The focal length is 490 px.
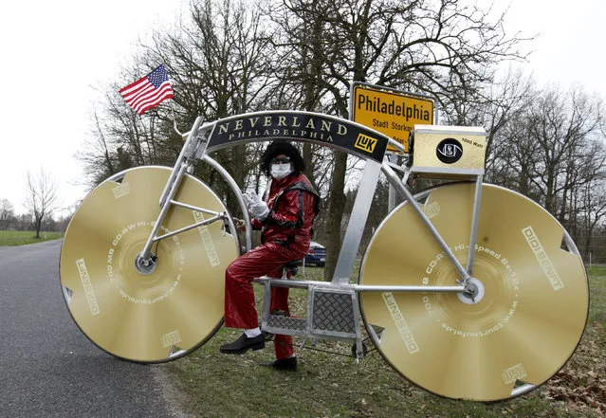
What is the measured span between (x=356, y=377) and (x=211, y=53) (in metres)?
19.7

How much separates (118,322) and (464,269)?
3.09 meters

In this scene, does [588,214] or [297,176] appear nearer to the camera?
[297,176]

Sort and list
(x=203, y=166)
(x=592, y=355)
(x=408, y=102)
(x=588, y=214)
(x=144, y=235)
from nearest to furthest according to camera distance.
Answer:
1. (x=144, y=235)
2. (x=592, y=355)
3. (x=408, y=102)
4. (x=203, y=166)
5. (x=588, y=214)

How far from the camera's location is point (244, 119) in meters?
4.26

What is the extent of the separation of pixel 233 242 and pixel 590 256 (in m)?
34.9

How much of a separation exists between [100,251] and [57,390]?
1.24 meters

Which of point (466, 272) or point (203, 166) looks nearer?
point (466, 272)

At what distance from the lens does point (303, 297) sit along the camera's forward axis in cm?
1109

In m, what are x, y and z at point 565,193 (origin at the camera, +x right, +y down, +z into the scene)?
(23.50, -1.36, 44.16)

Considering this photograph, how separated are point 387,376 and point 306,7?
858cm

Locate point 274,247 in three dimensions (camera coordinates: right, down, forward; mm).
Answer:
(-236, 323, 4102)

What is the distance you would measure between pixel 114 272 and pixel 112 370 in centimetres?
89

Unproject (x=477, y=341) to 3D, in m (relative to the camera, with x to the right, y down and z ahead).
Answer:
(1.40, 1.06, 3.95)

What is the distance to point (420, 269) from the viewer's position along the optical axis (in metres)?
4.08

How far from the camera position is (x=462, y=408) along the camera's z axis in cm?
402

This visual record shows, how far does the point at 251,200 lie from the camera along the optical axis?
13.0ft

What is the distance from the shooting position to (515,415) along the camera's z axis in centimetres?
410

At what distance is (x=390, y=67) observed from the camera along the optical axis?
474 inches

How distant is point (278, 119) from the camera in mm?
4172

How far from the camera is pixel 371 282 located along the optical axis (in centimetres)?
409

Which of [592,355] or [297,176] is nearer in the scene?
[297,176]

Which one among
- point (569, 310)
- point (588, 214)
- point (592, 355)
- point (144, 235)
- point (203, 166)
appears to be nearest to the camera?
point (569, 310)
